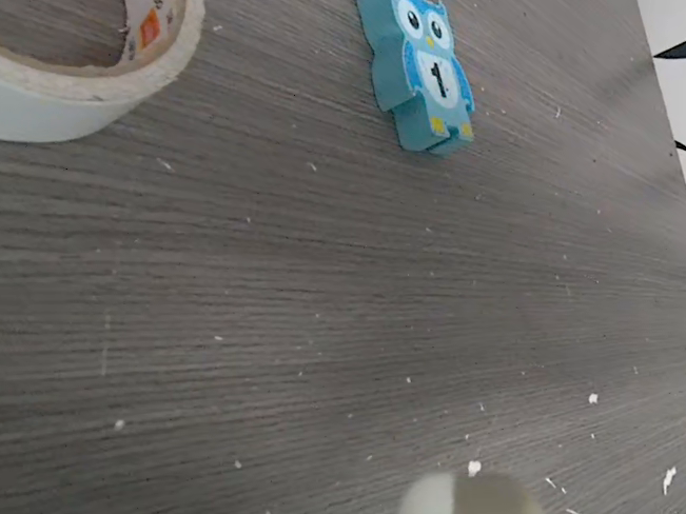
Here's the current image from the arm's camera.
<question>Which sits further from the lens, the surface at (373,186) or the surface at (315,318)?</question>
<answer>The surface at (373,186)</answer>
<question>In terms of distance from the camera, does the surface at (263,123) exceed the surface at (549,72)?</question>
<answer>Nope</answer>
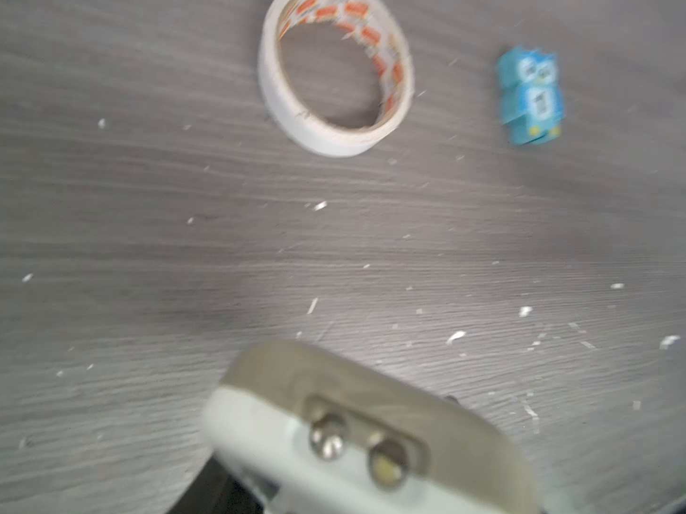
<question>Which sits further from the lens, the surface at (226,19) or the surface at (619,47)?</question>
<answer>The surface at (619,47)</answer>
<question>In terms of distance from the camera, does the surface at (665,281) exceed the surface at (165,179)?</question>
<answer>Yep</answer>
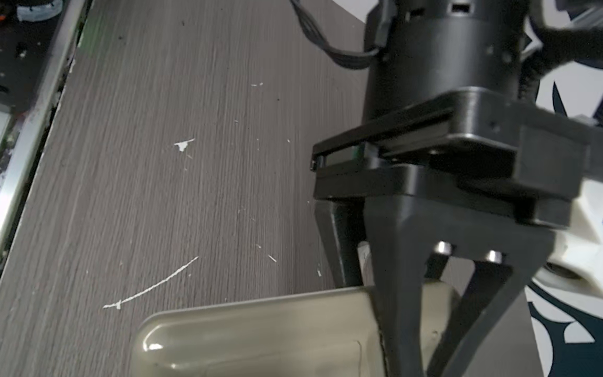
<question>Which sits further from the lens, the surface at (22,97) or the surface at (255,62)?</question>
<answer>The surface at (255,62)</answer>
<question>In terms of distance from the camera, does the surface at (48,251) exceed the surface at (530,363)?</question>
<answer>Nope</answer>
